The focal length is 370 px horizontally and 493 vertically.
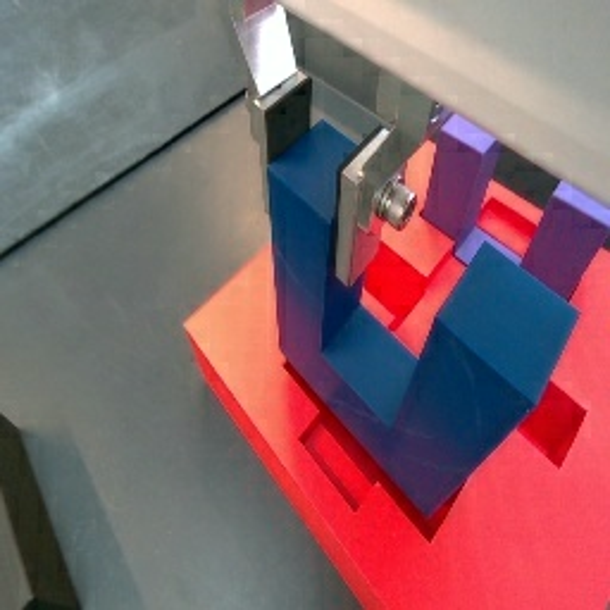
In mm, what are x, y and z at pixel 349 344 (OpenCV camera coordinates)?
(25, 15, 184)

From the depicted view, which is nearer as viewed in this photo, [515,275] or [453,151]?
[515,275]

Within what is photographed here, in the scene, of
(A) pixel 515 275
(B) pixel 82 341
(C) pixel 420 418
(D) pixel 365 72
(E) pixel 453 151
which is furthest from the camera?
(D) pixel 365 72

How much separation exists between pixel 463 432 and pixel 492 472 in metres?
0.08

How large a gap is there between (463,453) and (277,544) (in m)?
0.14

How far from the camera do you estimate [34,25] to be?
365mm

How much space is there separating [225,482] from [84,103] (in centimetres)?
32.9

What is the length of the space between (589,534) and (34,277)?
0.42m

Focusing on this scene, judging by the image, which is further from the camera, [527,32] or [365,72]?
[365,72]

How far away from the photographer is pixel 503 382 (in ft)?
0.34

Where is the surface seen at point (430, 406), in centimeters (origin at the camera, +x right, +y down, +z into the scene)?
(4.6, 2.7, 13.1)

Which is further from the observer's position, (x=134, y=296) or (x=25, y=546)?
(x=134, y=296)

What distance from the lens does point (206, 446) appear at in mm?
257

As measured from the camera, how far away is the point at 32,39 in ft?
1.19

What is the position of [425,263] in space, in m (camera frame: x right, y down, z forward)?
(0.086, -0.021, 0.253)

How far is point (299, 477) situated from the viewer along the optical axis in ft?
0.63

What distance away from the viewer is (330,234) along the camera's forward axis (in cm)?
13.1

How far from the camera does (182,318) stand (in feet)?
1.01

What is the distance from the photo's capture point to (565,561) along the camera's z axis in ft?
0.55

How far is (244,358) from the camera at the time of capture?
0.23 metres

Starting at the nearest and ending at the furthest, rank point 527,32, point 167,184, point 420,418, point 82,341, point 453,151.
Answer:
point 527,32, point 420,418, point 453,151, point 82,341, point 167,184

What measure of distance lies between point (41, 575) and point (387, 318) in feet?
0.72

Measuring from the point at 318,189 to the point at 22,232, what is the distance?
13.83 inches
